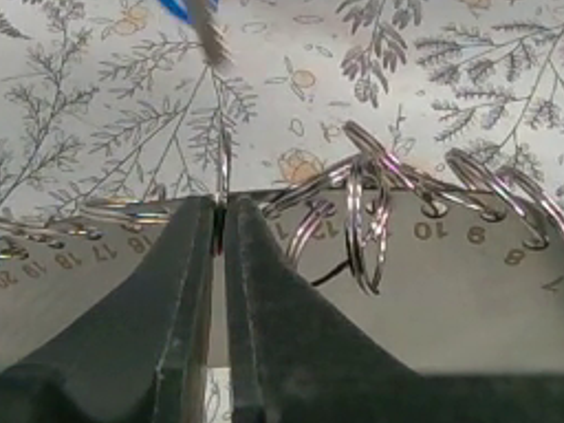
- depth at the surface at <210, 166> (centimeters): 31.5
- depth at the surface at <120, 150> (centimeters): 31.3
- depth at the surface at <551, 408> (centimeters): 3.5
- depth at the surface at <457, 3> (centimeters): 38.4
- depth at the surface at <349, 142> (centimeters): 33.1
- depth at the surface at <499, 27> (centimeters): 37.9
